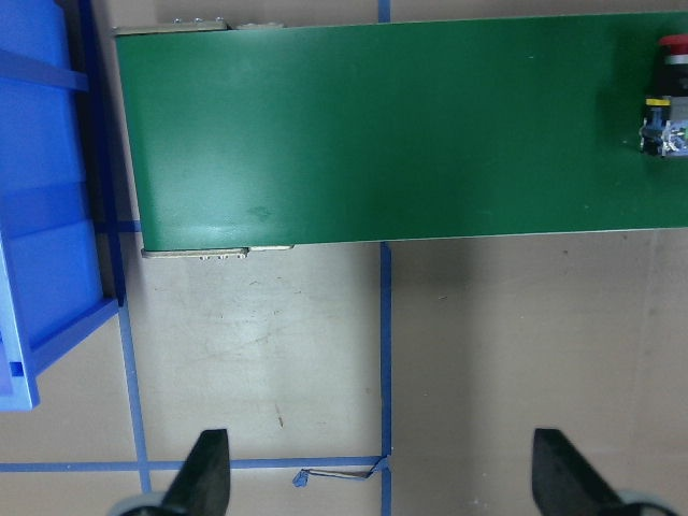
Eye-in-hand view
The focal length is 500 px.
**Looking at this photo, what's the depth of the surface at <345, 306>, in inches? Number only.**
18.2

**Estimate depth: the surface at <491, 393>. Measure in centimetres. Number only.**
48.5

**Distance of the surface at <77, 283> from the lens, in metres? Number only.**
0.412

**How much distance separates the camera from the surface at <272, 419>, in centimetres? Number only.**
48.9

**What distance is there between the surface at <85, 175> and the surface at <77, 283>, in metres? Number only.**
0.093

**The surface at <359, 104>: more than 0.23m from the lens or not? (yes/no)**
yes

